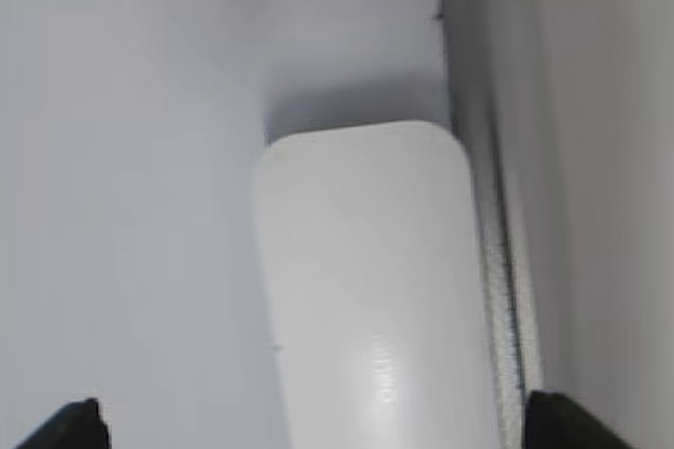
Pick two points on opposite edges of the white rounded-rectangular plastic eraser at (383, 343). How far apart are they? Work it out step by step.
True size ≈ 6.4 cm
Opposite edges: (279, 356), (487, 332)
Size in pixels = sqrt((487 - 279)^2 + (356 - 332)^2) = 209 px
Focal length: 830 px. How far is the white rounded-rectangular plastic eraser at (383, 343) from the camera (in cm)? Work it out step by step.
Distance from the camera = focal length * true size / size in pixels = 830 * 6.4 / 209 = 25.4 cm
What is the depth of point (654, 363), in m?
0.261
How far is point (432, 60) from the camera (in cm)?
24.3
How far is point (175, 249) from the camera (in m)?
0.270
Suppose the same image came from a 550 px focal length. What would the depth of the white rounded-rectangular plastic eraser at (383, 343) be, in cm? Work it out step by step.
Distance from the camera = focal length * true size / size in pixels = 550 * 6.4 / 209 = 16.8 cm
